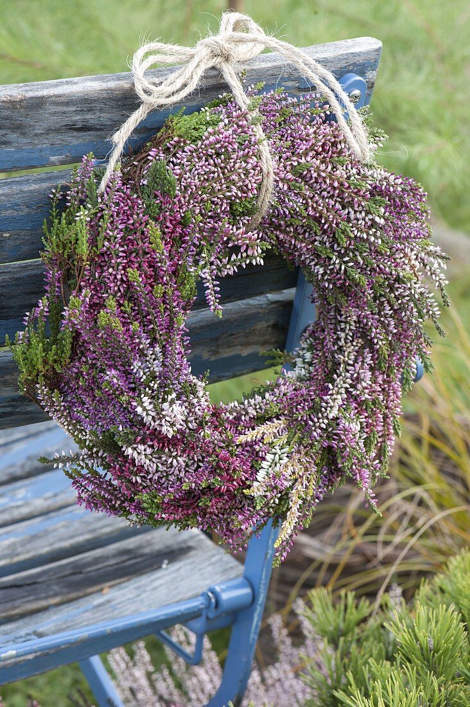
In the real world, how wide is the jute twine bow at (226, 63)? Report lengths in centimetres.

Around 15.8 centimetres across.

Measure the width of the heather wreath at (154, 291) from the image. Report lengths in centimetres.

Approximately 32.2 centimetres.

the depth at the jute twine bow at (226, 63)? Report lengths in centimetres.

72.5 centimetres, roughly.

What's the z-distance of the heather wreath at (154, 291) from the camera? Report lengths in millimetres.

Looks like 699 millimetres.

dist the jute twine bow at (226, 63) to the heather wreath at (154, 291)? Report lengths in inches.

Estimated: 6.8 inches.

